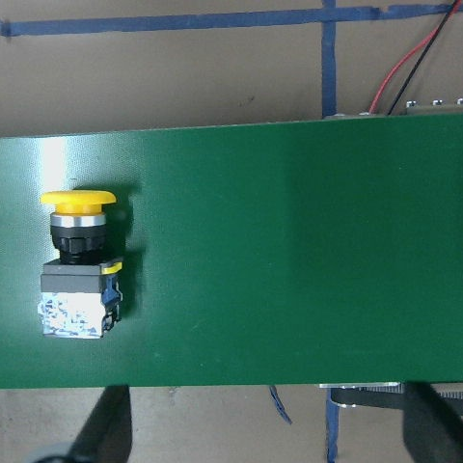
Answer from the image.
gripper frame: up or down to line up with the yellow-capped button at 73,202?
up

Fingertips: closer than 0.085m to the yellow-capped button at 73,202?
nope

